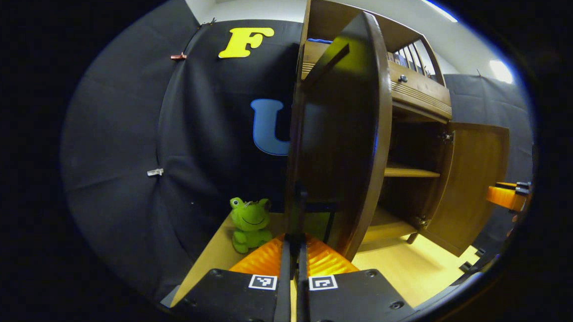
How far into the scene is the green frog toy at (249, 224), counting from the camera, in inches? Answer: 18.9
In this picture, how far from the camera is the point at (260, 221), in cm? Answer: 49.1
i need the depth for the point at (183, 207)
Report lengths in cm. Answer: 76.7
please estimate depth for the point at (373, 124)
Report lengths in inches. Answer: 3.0
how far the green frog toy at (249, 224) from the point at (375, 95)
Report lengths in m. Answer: 0.523
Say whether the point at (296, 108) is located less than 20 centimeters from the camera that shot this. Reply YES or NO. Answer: NO
